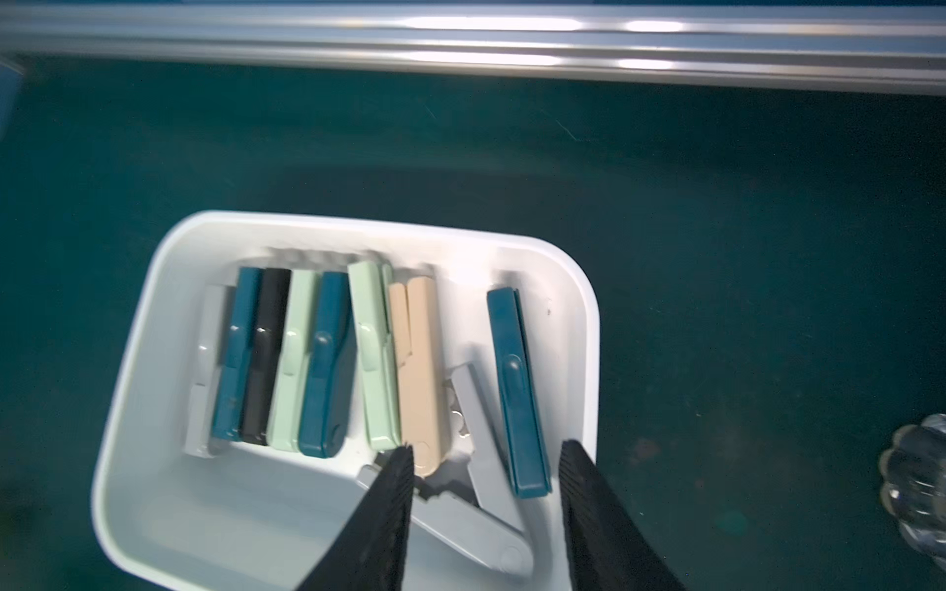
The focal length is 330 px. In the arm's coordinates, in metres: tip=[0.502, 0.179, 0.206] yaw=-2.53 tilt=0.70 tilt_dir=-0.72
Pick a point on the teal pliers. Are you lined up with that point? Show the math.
Teal pliers: at (516, 389)
Where the gripper would land, going straight down: (520, 409)
Offset right in the image: about -0.002 m
Offset up in the image: about 0.013 m
Image right, in the arm's axes = (cos(yaw), sin(yaw)) = (cos(-2.53), sin(-2.53)) = (-0.819, -0.574)
Image up, in the arm's axes = (-sin(yaw), cos(yaw)) = (0.574, -0.819)
Move = offset right * image right + offset up * image up = -0.002 * (-0.819, -0.574) + 0.013 * (0.574, -0.819) = (0.009, -0.009) m
Target = tip + move = (0.502, 0.179) + (0.009, -0.009) = (0.511, 0.170) m
Length of the move = sqrt(0.009^2 + (-0.009)^2) = 0.013 m
Lined up (within 0.02 m)? 0.013 < 0.02, so yes
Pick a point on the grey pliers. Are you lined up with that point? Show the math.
Grey pliers: at (461, 527)
Where the gripper would land, going straight down: (520, 409)
Offset right in the image: about -0.045 m
Offset up in the image: about -0.080 m
Image right, in the arm's axes = (cos(yaw), sin(yaw)) = (cos(-2.53), sin(-2.53)) = (-0.819, -0.574)
Image up, in the arm's axes = (-sin(yaw), cos(yaw)) = (0.574, -0.819)
Move = offset right * image right + offset up * image up = -0.045 * (-0.819, -0.574) + (-0.080) * (0.574, -0.819) = (-0.009, 0.091) m
Target = tip + move = (0.502, 0.179) + (-0.009, 0.091) = (0.493, 0.270) m
Length of the move = sqrt((-0.009)^2 + 0.091^2) = 0.091 m
Lined up (within 0.02 m)? 0.091 >= 0.02, so no
